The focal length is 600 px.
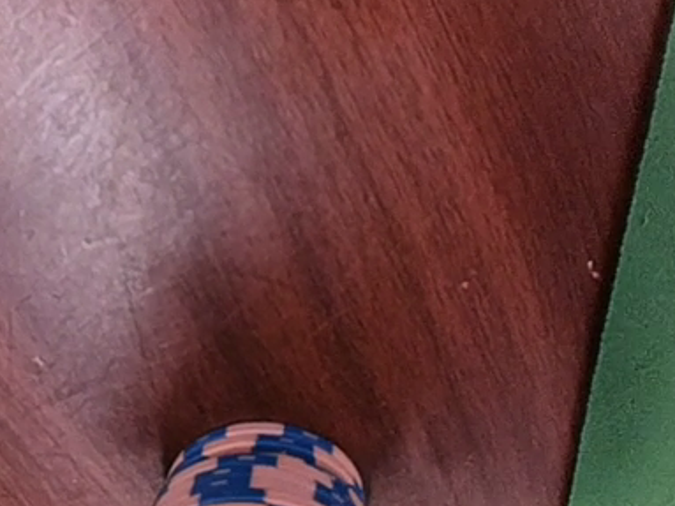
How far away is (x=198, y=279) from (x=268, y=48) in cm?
3.9

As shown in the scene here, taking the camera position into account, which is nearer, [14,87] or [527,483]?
[14,87]

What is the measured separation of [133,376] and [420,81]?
0.07 m

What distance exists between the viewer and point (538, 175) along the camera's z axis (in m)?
0.10

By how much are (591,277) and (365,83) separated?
53 millimetres

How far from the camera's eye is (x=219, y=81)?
0.290ft

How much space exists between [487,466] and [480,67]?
7.4cm

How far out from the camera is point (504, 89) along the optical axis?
91 millimetres

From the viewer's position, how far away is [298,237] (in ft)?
0.32

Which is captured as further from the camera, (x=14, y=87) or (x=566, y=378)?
(x=566, y=378)

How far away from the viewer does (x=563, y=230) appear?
0.323ft

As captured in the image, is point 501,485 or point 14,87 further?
point 501,485

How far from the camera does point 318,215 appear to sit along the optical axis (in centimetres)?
9.5

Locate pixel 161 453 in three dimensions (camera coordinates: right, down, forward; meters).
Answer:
(-0.033, 0.039, 0.107)

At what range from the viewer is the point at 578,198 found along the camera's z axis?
0.319 feet

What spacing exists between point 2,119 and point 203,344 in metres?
0.05

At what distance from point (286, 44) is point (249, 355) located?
0.05 metres

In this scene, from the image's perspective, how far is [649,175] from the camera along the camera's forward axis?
95 mm

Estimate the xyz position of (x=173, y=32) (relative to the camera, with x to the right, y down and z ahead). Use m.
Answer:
(-0.025, -0.034, 0.086)

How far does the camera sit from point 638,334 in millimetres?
103

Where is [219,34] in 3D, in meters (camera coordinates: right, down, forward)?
(-0.018, -0.034, 0.086)
